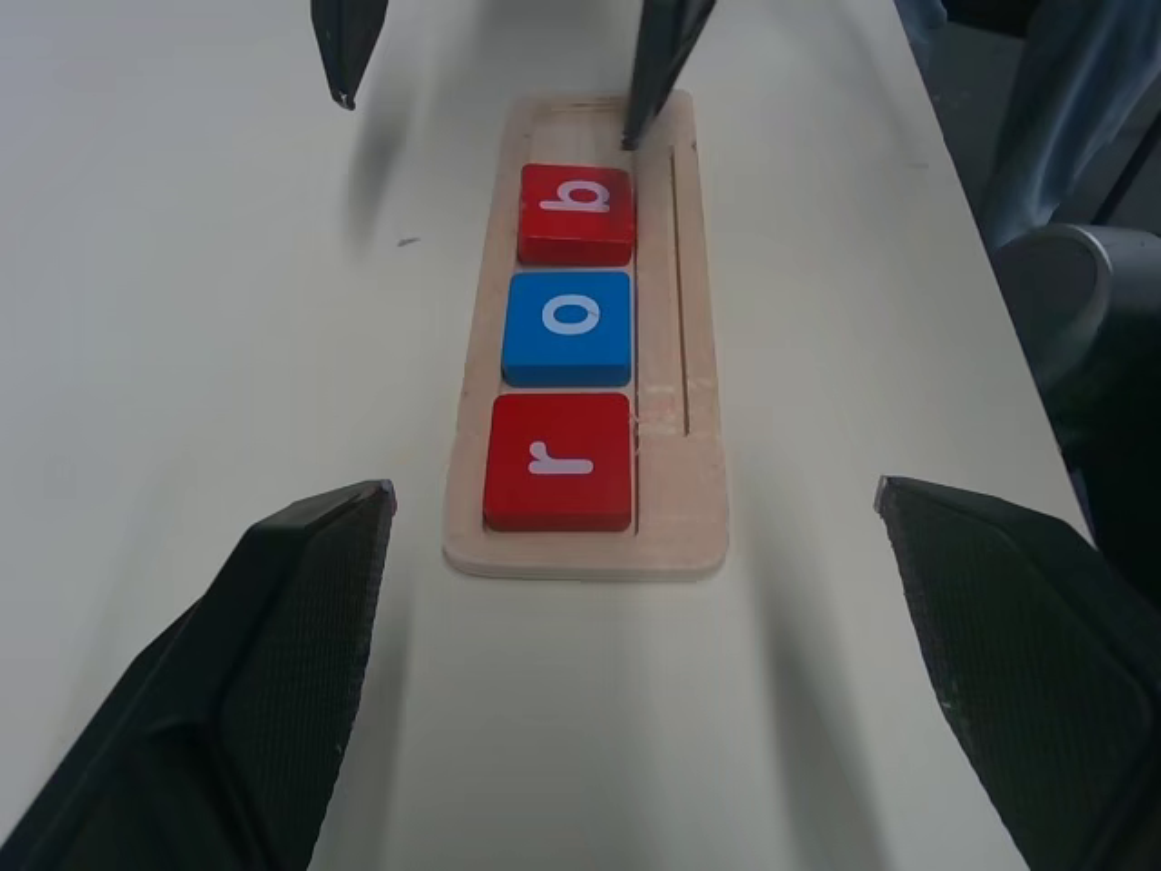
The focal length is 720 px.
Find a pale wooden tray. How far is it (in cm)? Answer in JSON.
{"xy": [699, 476], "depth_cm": 14.6}
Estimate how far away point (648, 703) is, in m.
0.13
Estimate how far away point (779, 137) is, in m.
0.22
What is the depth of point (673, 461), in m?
0.15
